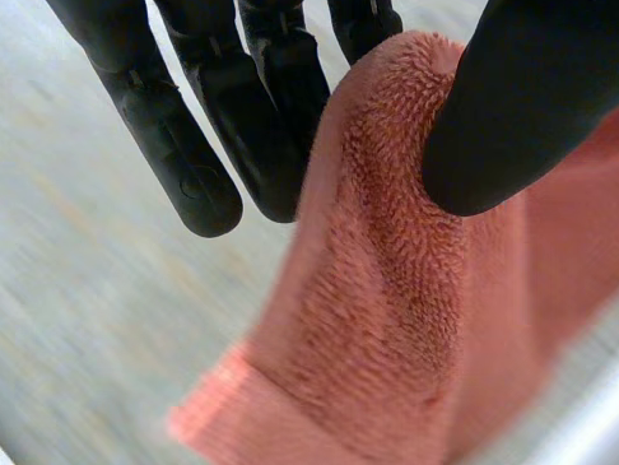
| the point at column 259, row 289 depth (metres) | 0.59 |
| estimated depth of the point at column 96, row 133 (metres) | 0.64 |
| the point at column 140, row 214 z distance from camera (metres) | 0.62 |
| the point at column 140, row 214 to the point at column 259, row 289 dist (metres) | 0.17 |
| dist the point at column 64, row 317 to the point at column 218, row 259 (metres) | 0.19 |
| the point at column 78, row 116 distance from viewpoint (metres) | 0.64 |
